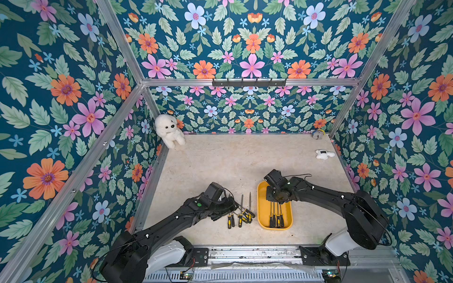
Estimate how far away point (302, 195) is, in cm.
59.0
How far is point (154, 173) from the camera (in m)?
1.087
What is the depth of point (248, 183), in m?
0.989
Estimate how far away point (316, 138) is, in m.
1.182
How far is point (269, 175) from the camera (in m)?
0.709
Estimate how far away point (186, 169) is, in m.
1.058
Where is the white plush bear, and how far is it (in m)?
(170, 134), 1.088 m
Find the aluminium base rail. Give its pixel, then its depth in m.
(287, 264), 0.735 m
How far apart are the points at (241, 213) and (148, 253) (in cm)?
50.1
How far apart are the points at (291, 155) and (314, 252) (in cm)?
55.9
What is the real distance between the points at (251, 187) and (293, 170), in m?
0.280
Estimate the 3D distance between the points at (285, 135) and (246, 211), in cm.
62.5
